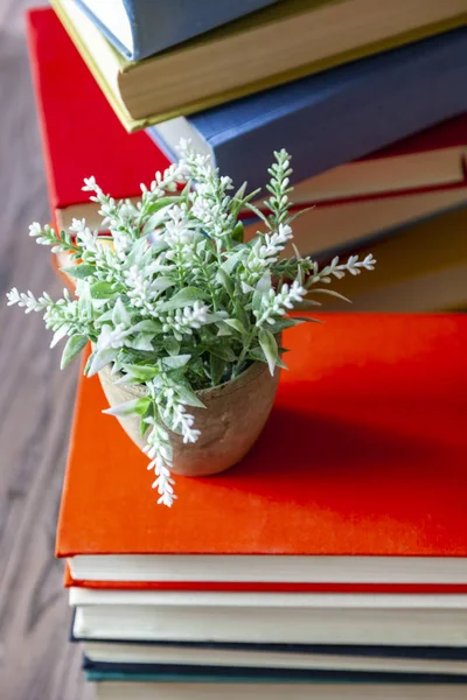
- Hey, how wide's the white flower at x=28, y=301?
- 9 millimeters
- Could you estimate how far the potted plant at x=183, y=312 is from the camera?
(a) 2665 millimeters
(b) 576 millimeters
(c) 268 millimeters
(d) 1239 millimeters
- b
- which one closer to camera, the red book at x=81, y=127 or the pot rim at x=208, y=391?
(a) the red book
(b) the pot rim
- b
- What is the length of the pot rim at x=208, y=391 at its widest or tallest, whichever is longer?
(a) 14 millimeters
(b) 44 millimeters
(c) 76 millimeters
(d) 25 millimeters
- c
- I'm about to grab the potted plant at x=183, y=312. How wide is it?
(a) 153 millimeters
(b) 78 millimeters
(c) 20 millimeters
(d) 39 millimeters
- a
